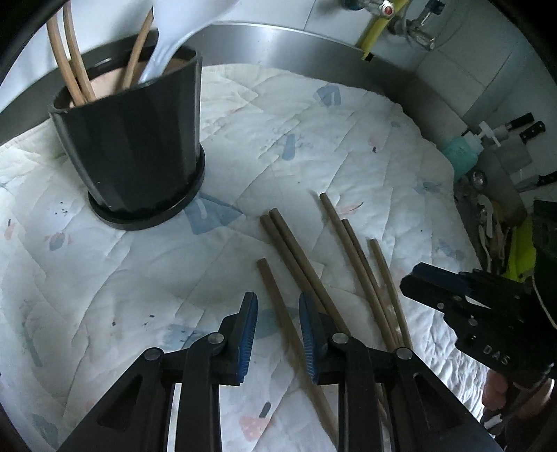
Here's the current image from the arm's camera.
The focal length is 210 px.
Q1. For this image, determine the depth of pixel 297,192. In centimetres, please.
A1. It's roughly 19.3 cm from the lens.

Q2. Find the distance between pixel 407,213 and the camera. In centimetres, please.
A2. Estimated at 22.5 cm.

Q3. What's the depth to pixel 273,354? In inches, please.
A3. Depth: 5.1 in.

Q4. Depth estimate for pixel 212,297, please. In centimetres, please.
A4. The depth is 13.6 cm.

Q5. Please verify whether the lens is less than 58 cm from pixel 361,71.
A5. Yes.

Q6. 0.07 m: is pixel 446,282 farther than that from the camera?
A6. Yes.

